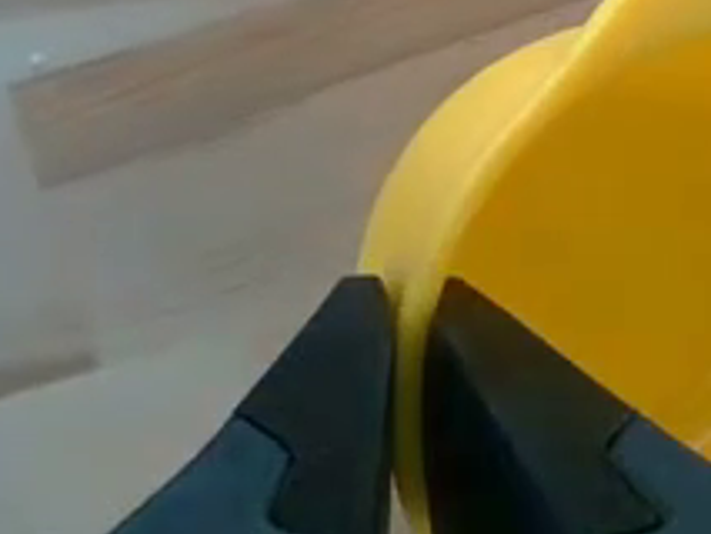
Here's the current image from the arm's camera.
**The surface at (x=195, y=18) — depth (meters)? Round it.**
0.15 meters

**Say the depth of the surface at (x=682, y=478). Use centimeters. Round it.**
7 centimeters

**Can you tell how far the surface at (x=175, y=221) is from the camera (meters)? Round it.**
0.16 meters

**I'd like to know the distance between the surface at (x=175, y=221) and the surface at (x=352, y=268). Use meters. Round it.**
0.03 meters

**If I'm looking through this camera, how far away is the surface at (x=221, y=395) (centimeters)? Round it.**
17 centimeters

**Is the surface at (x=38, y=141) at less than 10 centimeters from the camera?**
no

